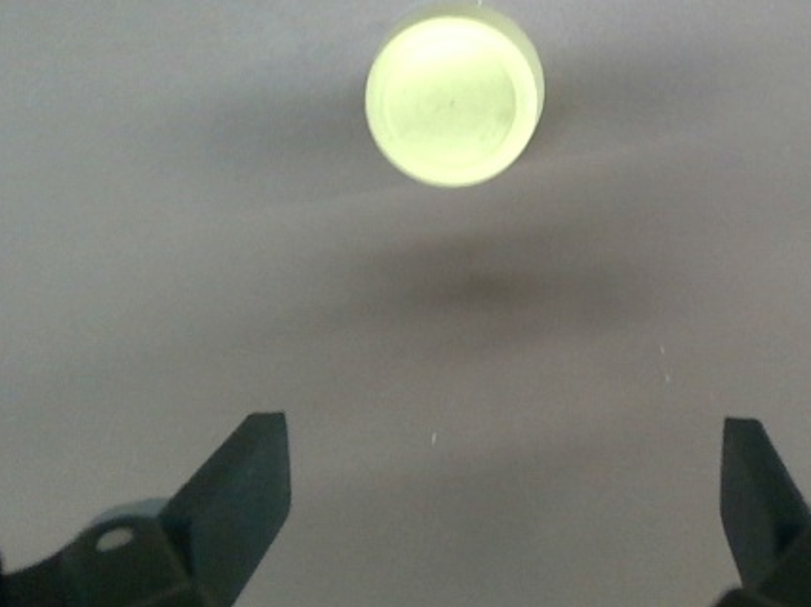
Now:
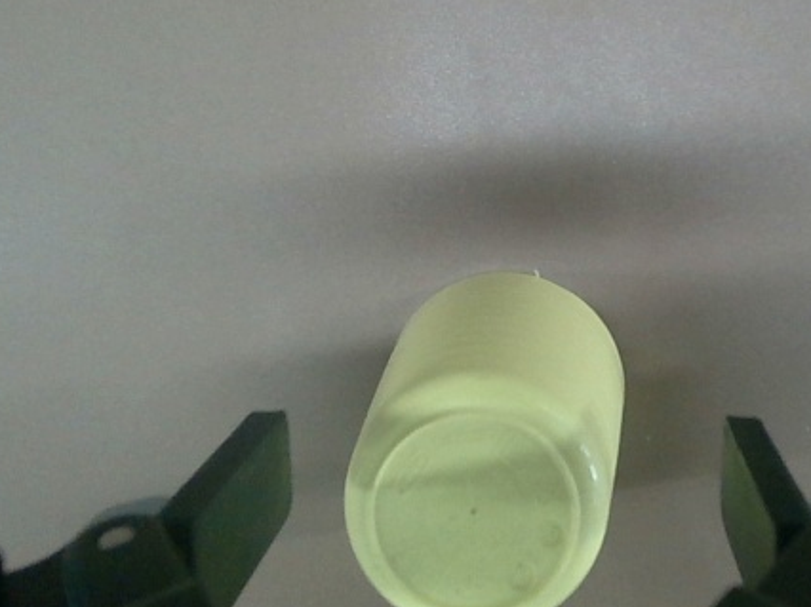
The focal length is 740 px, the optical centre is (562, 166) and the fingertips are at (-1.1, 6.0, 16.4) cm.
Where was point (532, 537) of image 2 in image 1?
[490, 117]
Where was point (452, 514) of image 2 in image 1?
[438, 104]
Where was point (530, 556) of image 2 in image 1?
[489, 129]
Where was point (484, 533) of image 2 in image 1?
[460, 117]
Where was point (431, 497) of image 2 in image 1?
[423, 94]
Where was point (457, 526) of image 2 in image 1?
[442, 113]
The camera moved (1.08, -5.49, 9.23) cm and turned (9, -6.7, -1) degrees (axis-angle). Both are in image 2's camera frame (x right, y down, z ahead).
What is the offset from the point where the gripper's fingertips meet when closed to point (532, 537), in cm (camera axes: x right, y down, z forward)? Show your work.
In image 1: (490, 117)
Lens distortion: small
Without the rotation = (490, 117) rotated by (-9, 6.7, 1) degrees = (577, 233)
Disparity in y = 233 - 537 = -304 px
Pixels from centre = 233 - 166 = 67 px
Depth = (focal length * move down - pixels from centre * move ahead) / disparity = (740 * (-5.49) - 67 * 9.23) / (-304) = (-4062.6 - 618.41) / (-304) = -4681.01 / (-304) = 15.4 cm
Right of the camera = (x - centre x) * depth / focal length = (532 - 562) * 15.4 / 740 = -0.6 cm
Down from the camera = (y - centre y) * depth / focal length = (537 - 166) * 15.4 / 740 = 7.7 cm
From the fingertips = (right, down, depth) - fingertips = (-0.6, 7.7, 15.4) - (-1.1, 6.0, 16.4) = (0.5, 1.7, -1.0) cm
Between the fingers? maybe
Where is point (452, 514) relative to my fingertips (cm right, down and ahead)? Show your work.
In image 1: (438, 104)
Lens distortion: small
Without the rotation = (438, 104) rotated by (-9, 6.7, 1) degrees = (526, 219)
Disparity in y = 219 - 514 = -295 px
Pixels from centre = 219 - 166 = 53 px
Depth = (focal length * move down - pixels from centre * move ahead) / disparity = (740 * (-5.49) - 53 * 9.23) / (-295) = (-4062.6 - 489.19) / (-295) = -4551.79 / (-295) = 15.4 cm
Right of the camera = (x - centre x) * depth / focal length = (452 - 562) * 15.4 / 740 = -2.3 cm
Down from the camera = (y - centre y) * depth / focal length = (514 - 166) * 15.4 / 740 = 7.2 cm
From the fingertips = (right, down, depth) - fingertips = (-2.3, 7.2, 15.4) - (-1.1, 6.0, 16.4) = (-1.2, 1.2, -1.0) cm
Between the fingers? maybe
